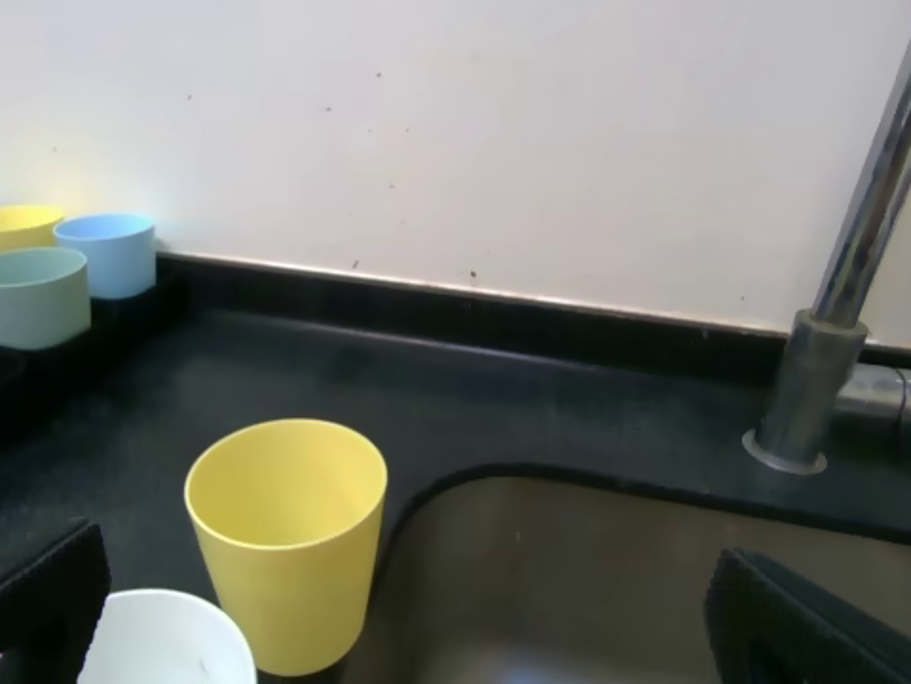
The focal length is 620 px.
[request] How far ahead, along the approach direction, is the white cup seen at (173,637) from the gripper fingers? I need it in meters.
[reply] 0.082 meters
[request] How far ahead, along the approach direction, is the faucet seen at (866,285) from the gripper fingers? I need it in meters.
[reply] 0.245 meters
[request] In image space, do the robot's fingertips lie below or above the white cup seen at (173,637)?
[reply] above
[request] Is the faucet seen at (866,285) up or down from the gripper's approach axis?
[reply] down
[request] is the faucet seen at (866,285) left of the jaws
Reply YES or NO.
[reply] NO
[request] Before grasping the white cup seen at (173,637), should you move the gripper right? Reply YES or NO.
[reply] NO
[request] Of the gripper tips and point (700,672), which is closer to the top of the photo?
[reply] the gripper tips
